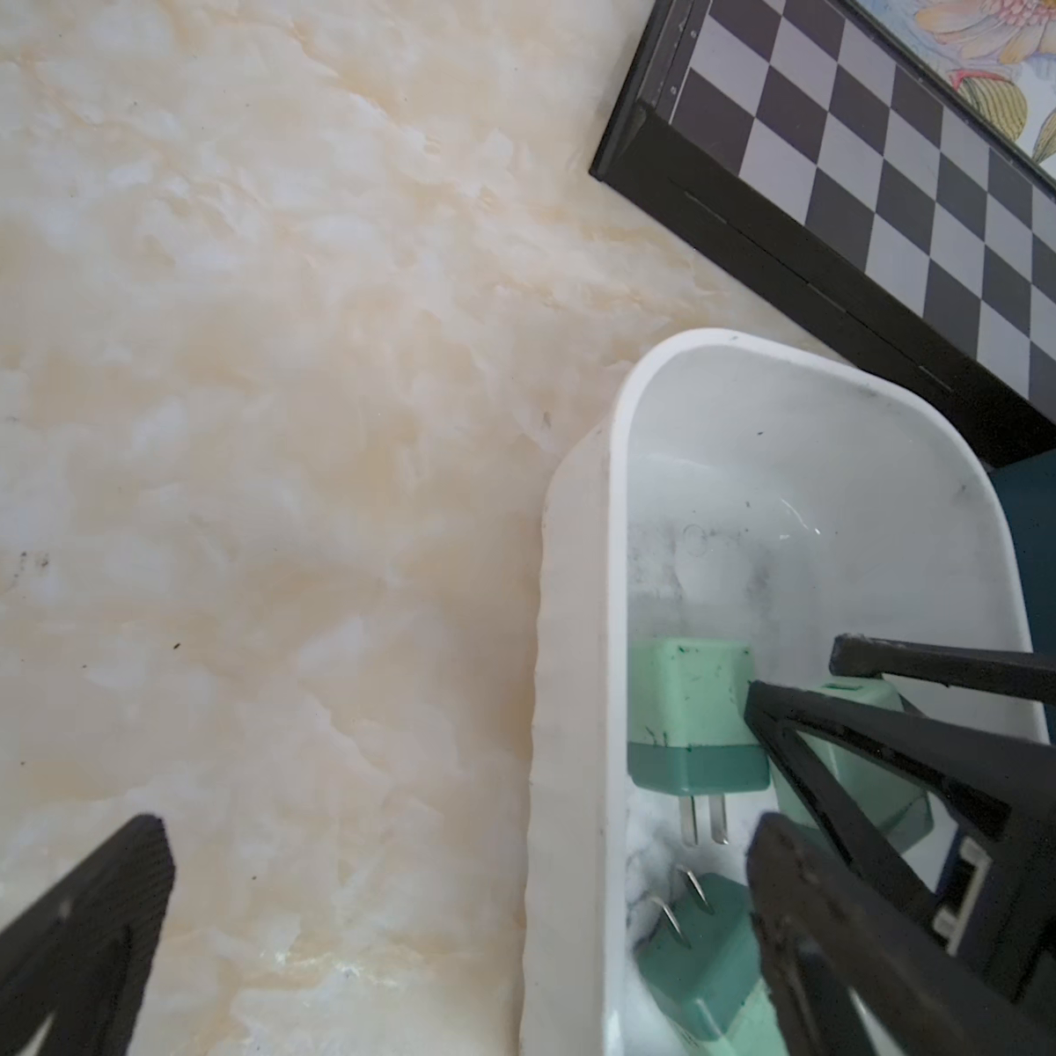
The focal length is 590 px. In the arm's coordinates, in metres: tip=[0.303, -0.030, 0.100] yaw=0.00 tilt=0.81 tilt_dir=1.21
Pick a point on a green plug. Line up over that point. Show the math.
Green plug: at (695, 753)
Going straight down, the gripper lands at: (360, 778)
Error right in the image: about 0.087 m
Error up in the image: about 0.007 m
Image right, in the arm's axes = (cos(yaw), sin(yaw)) = (cos(0.00), sin(0.00)) = (1.000, 0.000)
Image up, in the arm's axes = (-sin(yaw), cos(yaw)) = (0.000, 1.000)
Move = error right * image right + error up * image up = 0.087 * (1.000, 0.000) + 0.007 * (0.000, 1.000) = (0.087, 0.007) m
Goal = tip + move = (0.303, -0.030) + (0.087, 0.007) = (0.390, -0.023) m
Length of the move = sqrt(0.087^2 + 0.007^2) = 0.087 m
Lined up before the move (within 0.02 m)? 0.087 >= 0.02, so no
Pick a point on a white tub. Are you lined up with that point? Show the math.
White tub: at (772, 508)
Going straight down, the gripper lands at: (360, 778)
Error right in the image: about 0.165 m
Error up in the image: about 0.091 m
Image right, in the arm's axes = (cos(yaw), sin(yaw)) = (cos(0.00), sin(0.00)) = (1.000, 0.000)
Image up, in the arm's axes = (-sin(yaw), cos(yaw)) = (0.000, 1.000)
Move = error right * image right + error up * image up = 0.165 * (1.000, 0.000) + 0.091 * (0.000, 1.000) = (0.165, 0.091) m
Goal = tip + move = (0.303, -0.030) + (0.165, 0.091) = (0.468, 0.061) m
Length of the move = sqrt(0.165^2 + 0.091^2) = 0.188 m
Lined up (within 0.02 m)? 0.188 >= 0.02, so no
